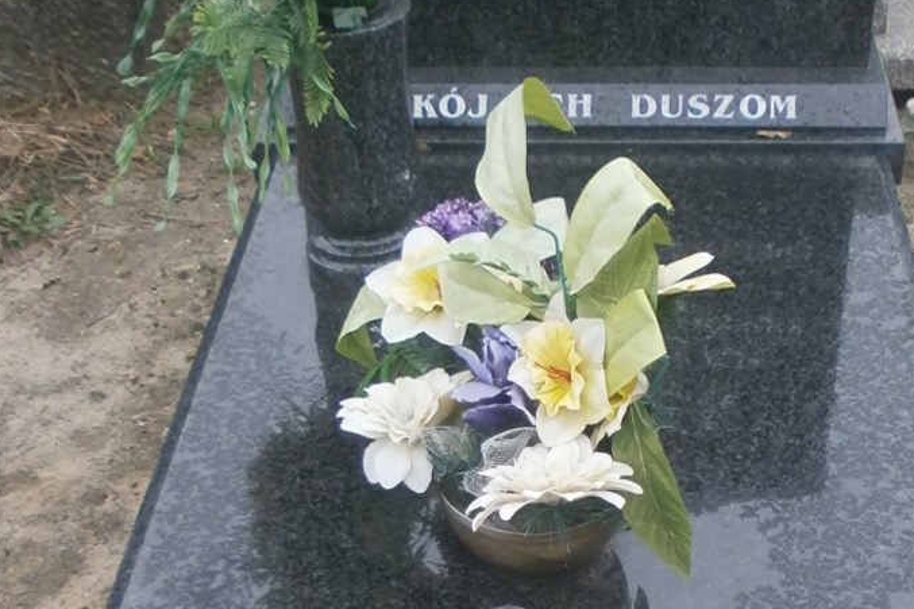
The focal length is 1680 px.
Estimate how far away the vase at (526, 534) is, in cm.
158.7
